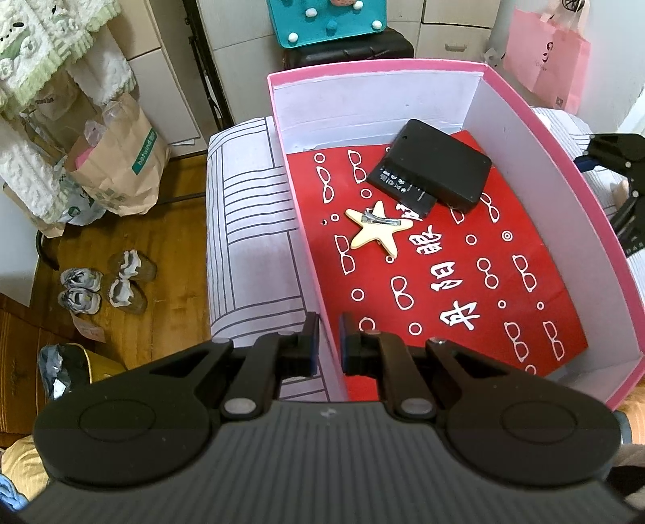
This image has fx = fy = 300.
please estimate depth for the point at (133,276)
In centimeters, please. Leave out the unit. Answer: 85
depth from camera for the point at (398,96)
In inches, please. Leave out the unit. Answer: 9
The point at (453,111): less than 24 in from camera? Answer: yes
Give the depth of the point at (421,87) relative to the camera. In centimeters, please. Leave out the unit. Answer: 23
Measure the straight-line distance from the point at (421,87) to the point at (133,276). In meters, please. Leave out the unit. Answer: 0.98
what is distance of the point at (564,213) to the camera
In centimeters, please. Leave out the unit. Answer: 19
